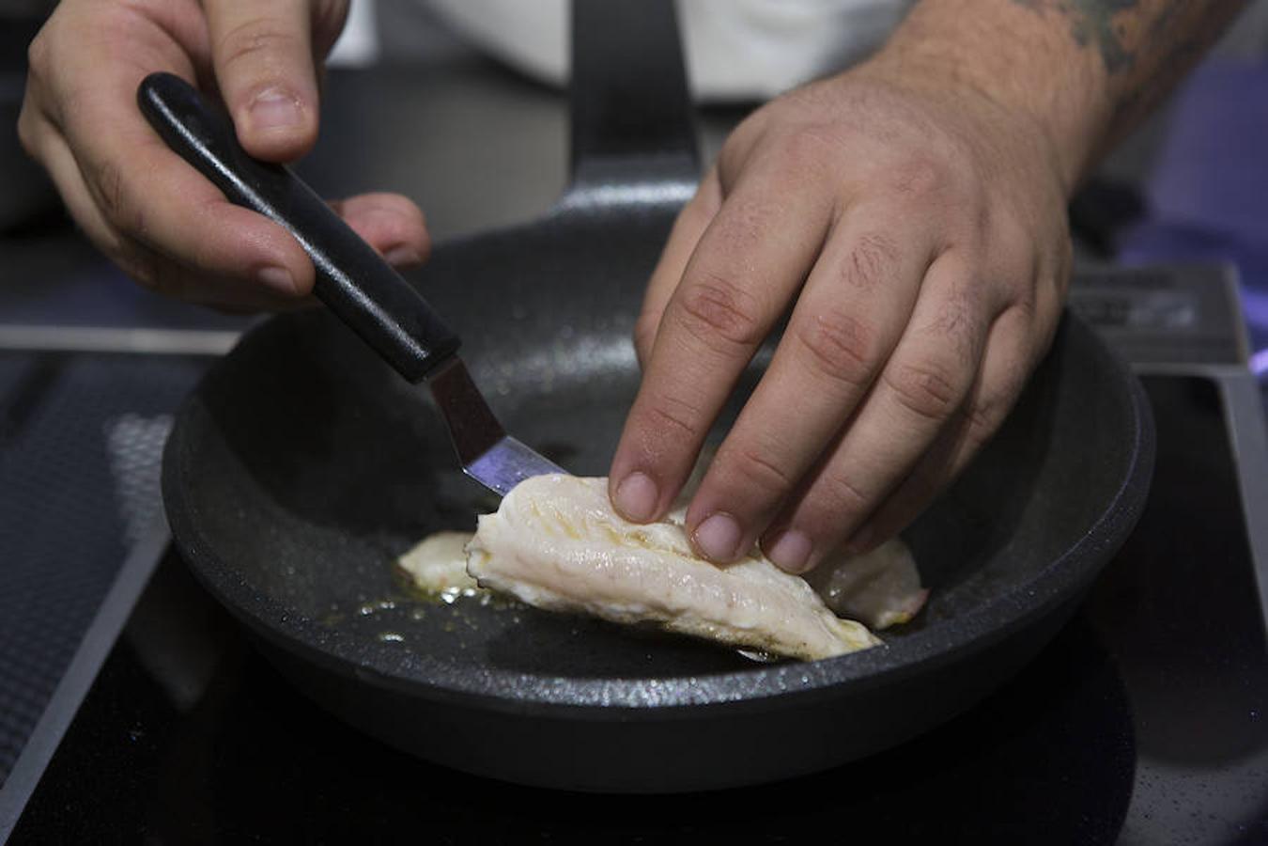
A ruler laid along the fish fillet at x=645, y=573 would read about 4.1 inches.
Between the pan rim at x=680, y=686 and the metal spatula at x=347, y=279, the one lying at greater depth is the metal spatula.
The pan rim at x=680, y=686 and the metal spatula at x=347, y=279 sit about 6.2 inches from each other.
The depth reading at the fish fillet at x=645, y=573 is 19.6 inches.
